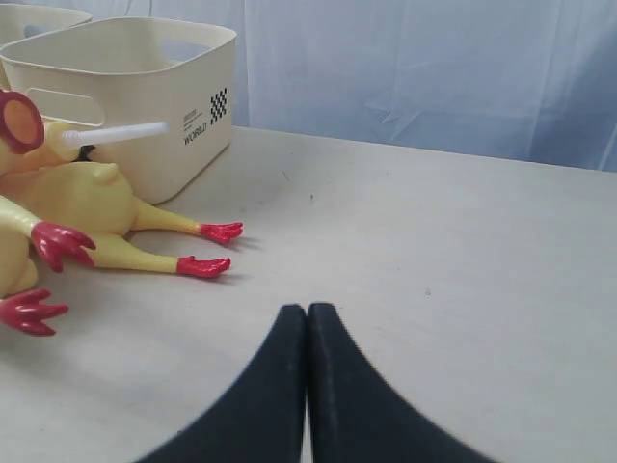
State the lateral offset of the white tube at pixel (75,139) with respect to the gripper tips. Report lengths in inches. 7.9 in to the left
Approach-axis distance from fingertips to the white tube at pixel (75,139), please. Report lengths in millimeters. 320 mm
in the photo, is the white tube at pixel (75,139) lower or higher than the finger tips higher
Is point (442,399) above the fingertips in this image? no
